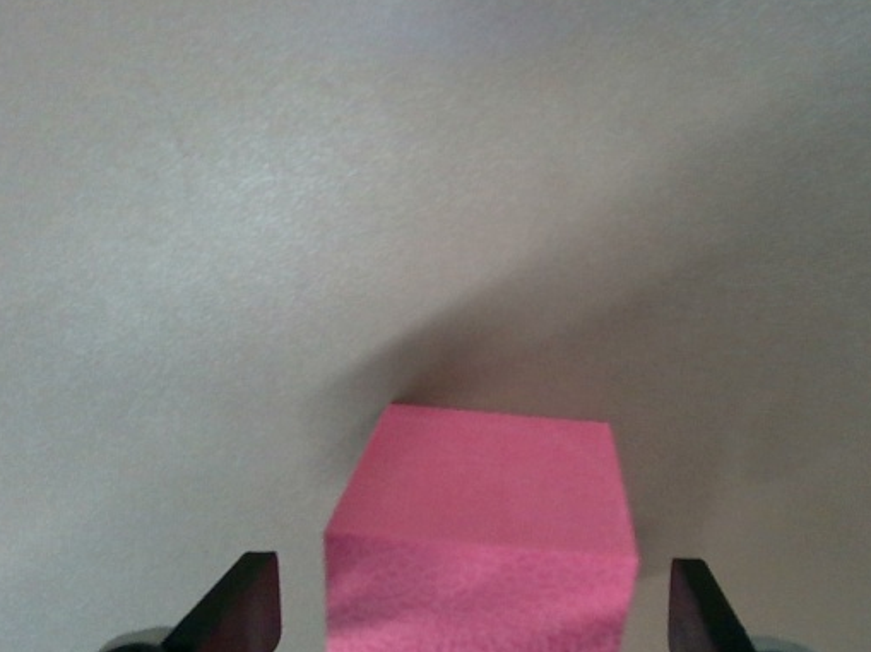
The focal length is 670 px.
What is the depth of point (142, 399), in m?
0.18
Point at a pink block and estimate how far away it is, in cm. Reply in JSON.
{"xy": [478, 591], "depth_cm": 13.0}
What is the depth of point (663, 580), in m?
0.20
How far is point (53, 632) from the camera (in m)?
0.21
